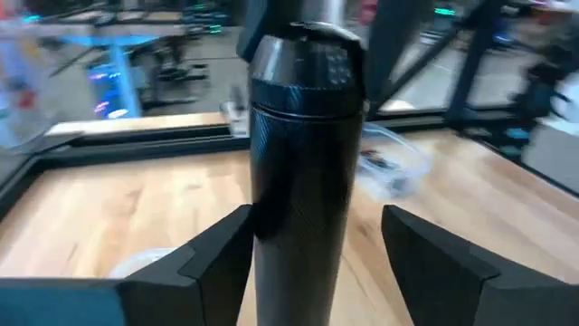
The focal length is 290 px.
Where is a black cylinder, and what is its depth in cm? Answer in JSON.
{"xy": [306, 93], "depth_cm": 7.8}
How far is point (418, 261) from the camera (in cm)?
8.0
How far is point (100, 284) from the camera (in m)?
0.035
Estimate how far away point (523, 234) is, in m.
0.354
